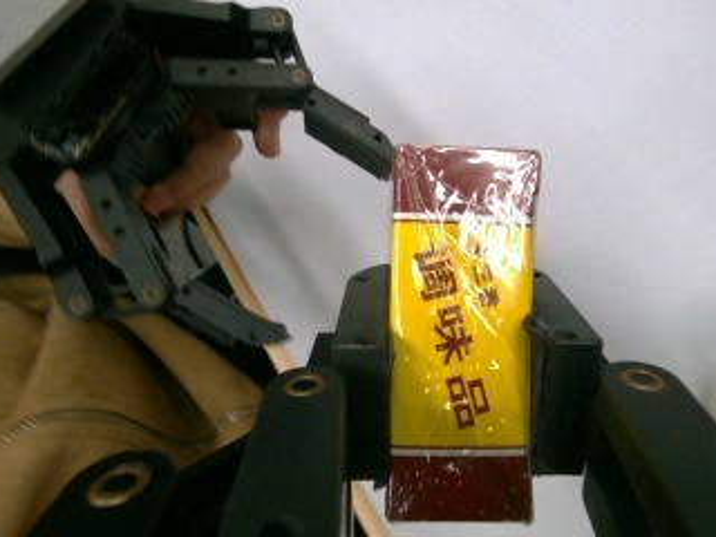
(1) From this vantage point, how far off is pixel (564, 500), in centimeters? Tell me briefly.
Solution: Along the camera's viewing axis, pixel (564, 500) is 22.6 cm out.
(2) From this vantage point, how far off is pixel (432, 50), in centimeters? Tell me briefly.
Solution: Along the camera's viewing axis, pixel (432, 50) is 32.7 cm out.
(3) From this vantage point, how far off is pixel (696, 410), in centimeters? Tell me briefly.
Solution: Along the camera's viewing axis, pixel (696, 410) is 5.8 cm out.
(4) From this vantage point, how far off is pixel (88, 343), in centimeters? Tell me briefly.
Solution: Along the camera's viewing axis, pixel (88, 343) is 33.8 cm out.
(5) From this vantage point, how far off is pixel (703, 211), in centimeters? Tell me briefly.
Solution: Along the camera's viewing axis, pixel (703, 211) is 24.3 cm out.
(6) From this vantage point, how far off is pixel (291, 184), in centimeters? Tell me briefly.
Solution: Along the camera's viewing axis, pixel (291, 184) is 33.1 cm out.
